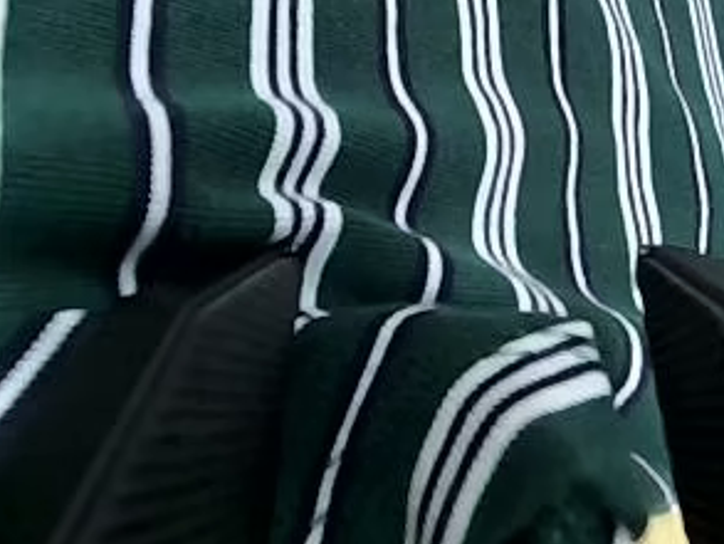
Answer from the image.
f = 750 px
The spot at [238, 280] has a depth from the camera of 8 centimetres.
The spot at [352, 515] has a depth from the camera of 9 centimetres.
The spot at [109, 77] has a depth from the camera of 10 centimetres.
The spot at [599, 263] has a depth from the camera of 14 centimetres.
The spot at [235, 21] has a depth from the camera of 11 centimetres.
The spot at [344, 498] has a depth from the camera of 9 centimetres.
